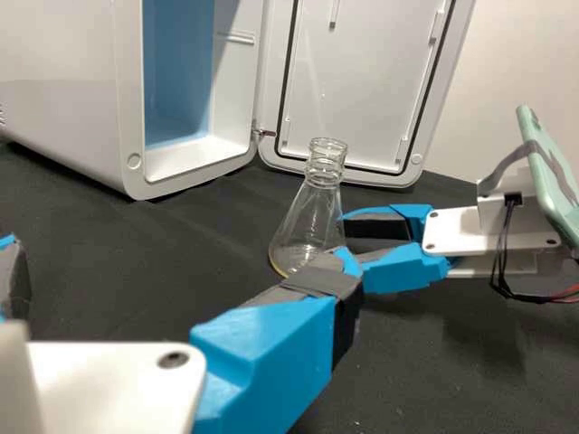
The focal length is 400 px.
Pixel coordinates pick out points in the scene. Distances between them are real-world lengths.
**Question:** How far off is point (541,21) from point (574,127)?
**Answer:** 0.174 m

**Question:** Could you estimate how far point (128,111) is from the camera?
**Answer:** 0.419 m

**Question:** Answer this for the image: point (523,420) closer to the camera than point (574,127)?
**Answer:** yep

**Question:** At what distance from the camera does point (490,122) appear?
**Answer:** 0.708 m

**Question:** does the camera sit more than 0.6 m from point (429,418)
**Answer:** nope

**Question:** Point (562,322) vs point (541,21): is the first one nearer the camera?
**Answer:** yep

